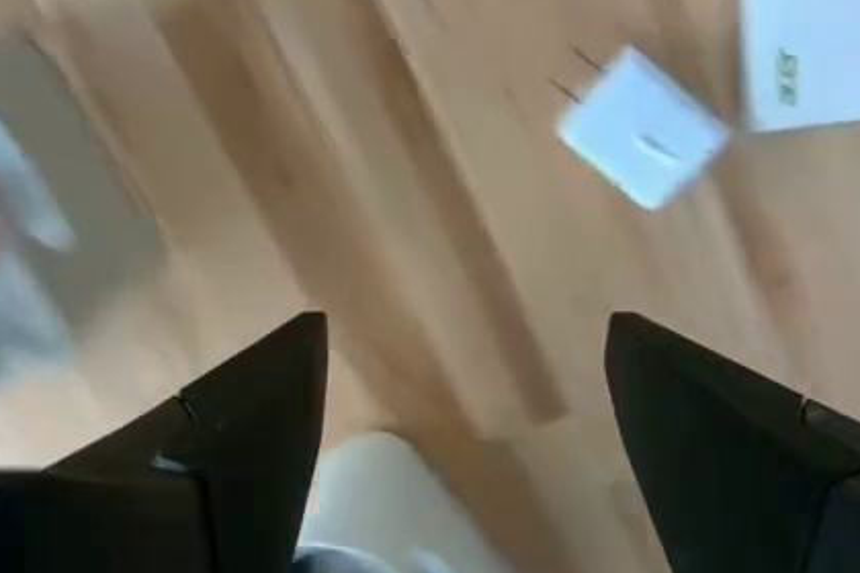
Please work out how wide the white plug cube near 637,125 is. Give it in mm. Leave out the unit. 47
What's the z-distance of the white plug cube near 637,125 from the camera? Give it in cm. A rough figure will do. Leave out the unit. 22
